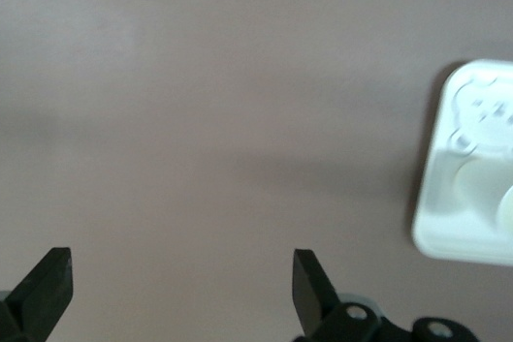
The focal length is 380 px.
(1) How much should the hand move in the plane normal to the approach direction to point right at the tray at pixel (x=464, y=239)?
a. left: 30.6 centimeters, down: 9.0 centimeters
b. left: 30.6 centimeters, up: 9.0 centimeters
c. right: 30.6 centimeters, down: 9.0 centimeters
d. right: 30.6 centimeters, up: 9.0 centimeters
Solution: c
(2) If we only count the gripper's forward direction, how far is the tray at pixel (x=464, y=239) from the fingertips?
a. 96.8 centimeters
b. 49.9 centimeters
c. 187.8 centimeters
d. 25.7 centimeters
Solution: d
